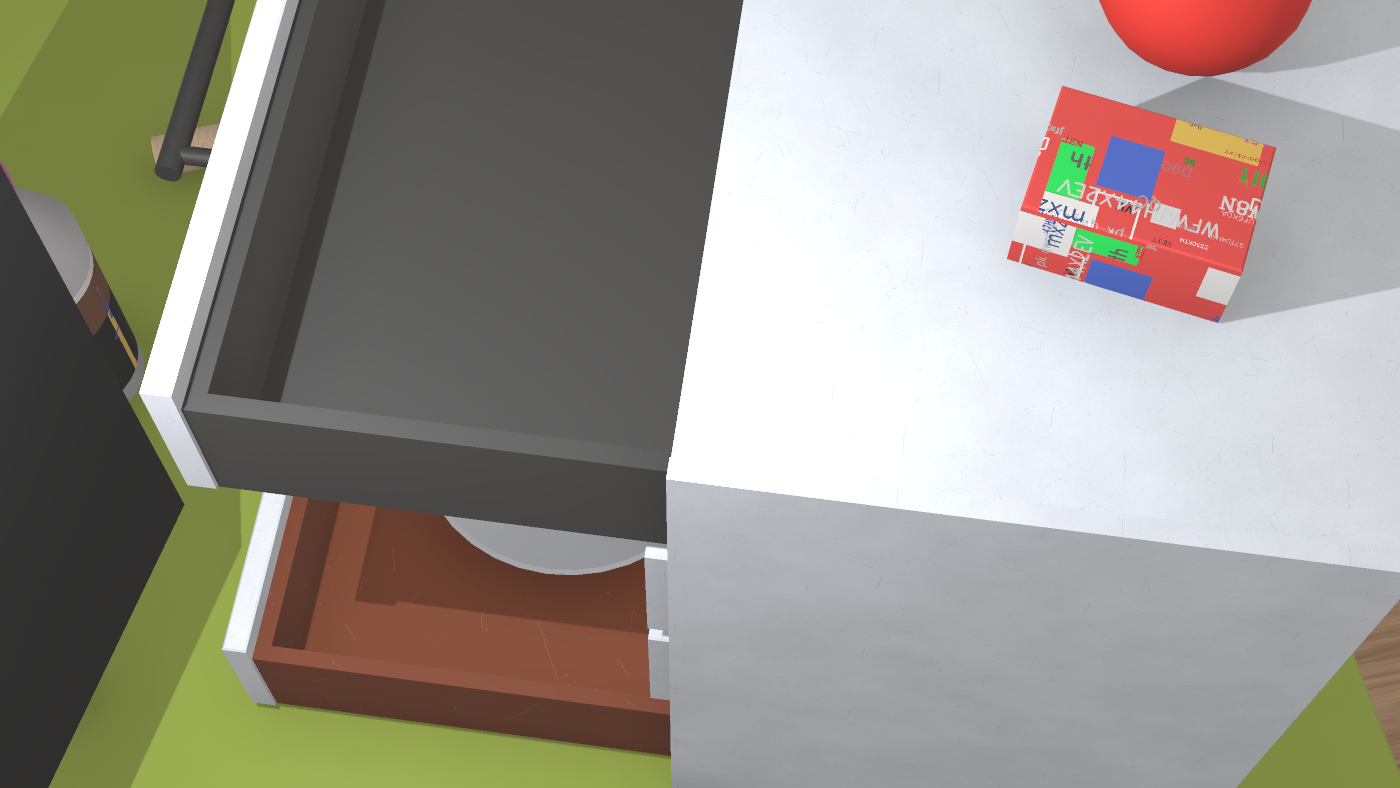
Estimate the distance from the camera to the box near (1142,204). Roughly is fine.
28 inches

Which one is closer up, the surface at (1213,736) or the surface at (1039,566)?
The surface at (1039,566)

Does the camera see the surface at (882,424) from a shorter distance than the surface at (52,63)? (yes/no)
Yes

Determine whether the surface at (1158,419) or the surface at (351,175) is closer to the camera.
The surface at (1158,419)

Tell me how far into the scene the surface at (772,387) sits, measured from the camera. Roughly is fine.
28 inches

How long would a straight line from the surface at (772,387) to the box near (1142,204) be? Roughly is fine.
6 inches

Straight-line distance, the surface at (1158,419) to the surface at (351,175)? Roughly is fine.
14 inches

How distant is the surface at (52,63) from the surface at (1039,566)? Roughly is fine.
31 inches

